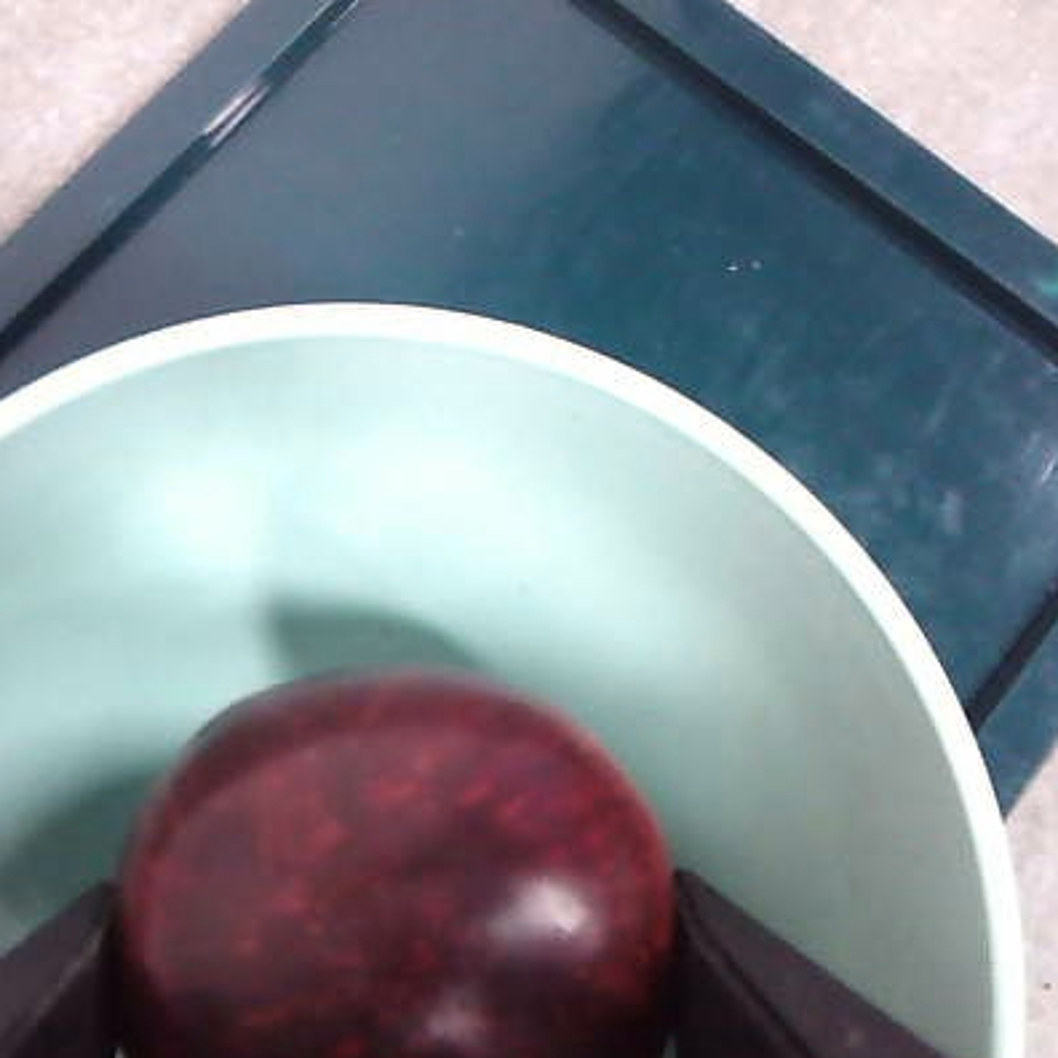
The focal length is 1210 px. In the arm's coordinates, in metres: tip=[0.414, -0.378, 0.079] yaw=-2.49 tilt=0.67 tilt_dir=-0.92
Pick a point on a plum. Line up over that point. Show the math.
Plum: at (399, 949)
Going straight down, the gripper lands at: (409, 912)
Error right in the image ≈ -0.001 m
Error up in the image ≈ -0.004 m
Image right, in the arm's axes = (cos(yaw), sin(yaw)) = (cos(-2.49), sin(-2.49)) = (-0.795, -0.606)
Image up, in the arm's axes = (-sin(yaw), cos(yaw)) = (0.606, -0.795)
Move = error right * image right + error up * image up = -0.001 * (-0.795, -0.606) + (-0.004) * (0.606, -0.795) = (-0.002, 0.004) m
Goal = tip + move = (0.414, -0.378) + (-0.002, 0.004) = (0.412, -0.374) m
Length of the move = sqrt((-0.002)^2 + 0.004^2) = 0.004 m
Lined up before the move (within 0.02 m)? 0.004 < 0.02, so yes
